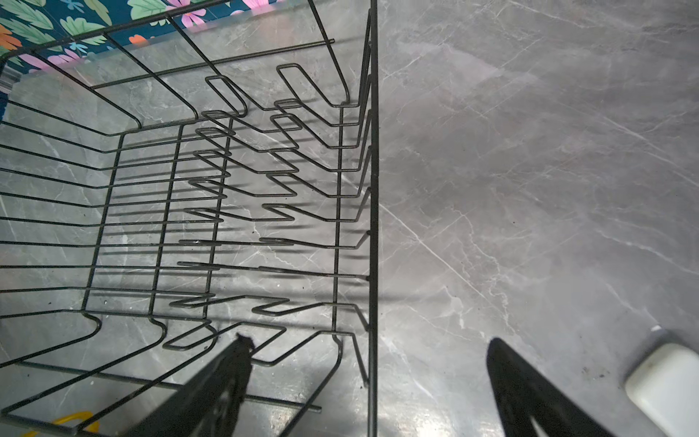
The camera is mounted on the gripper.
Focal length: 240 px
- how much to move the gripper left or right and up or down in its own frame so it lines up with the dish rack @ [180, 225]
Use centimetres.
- left: 24.1 centimeters, down: 7.4 centimeters
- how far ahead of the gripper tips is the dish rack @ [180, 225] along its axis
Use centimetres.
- roughly 22.1 centimeters
